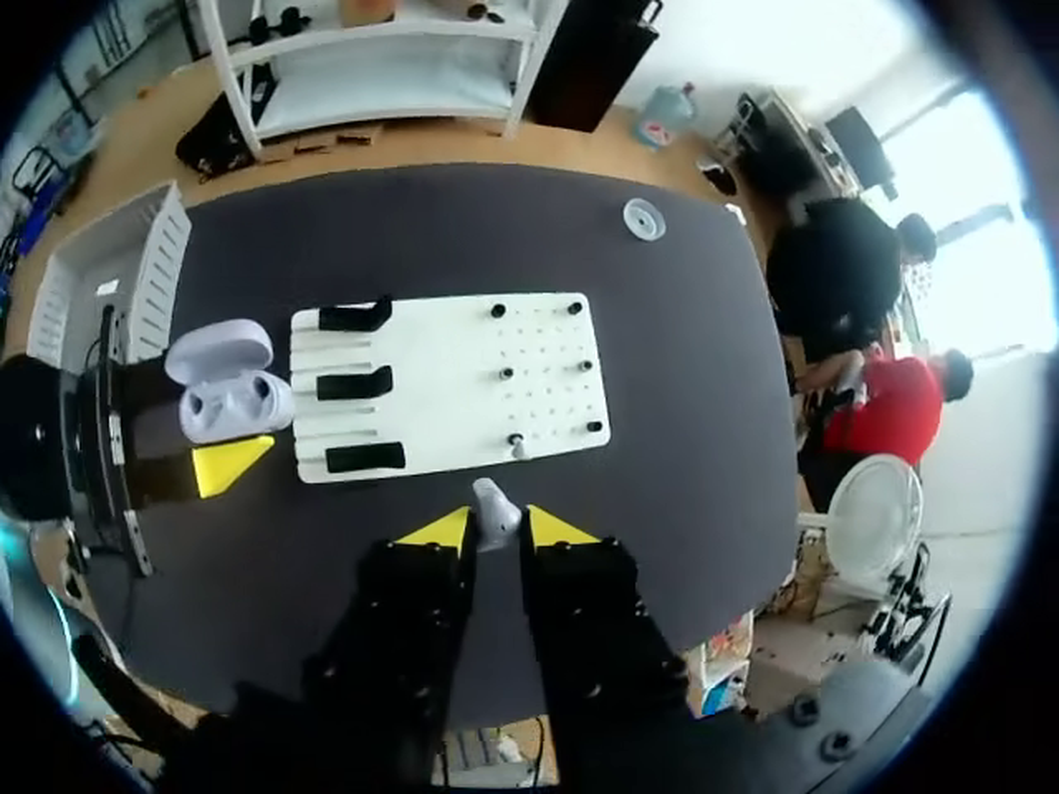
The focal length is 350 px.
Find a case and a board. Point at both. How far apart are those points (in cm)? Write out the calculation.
Case: at (234, 406), depth ≈ 10.1 cm
Board: at (449, 386), depth ≈ 30.9 cm
Difference in the image plane ≈ 4.9 cm
Depth difference = 30.9 − 10.1 = 20.8 cm
Straight-line distance = √(difference in the image plane² + depth difference²) = √(4.9² + 20.8²) = 21.4 cm
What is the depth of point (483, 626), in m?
0.285
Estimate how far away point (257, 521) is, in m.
0.248
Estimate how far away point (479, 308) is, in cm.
32.7
